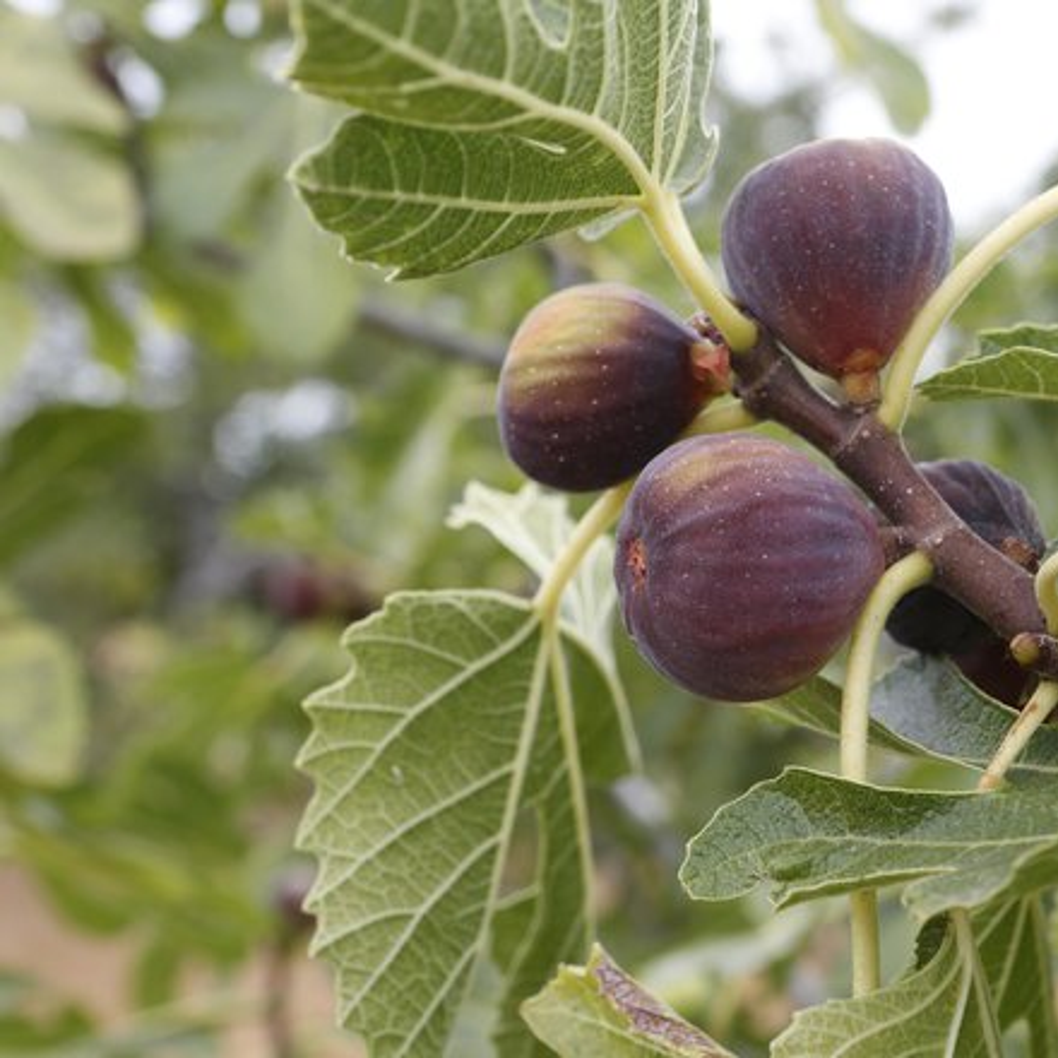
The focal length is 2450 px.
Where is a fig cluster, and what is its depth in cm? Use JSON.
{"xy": [739, 501], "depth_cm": 40.7}
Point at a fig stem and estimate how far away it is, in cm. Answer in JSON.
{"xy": [862, 739], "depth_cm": 40.6}
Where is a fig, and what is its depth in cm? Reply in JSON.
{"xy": [741, 566], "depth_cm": 40.5}
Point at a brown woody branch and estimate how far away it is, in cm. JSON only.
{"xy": [1023, 621], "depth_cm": 41.4}
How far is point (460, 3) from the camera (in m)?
0.37
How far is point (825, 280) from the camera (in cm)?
42.6
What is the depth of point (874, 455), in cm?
42.8
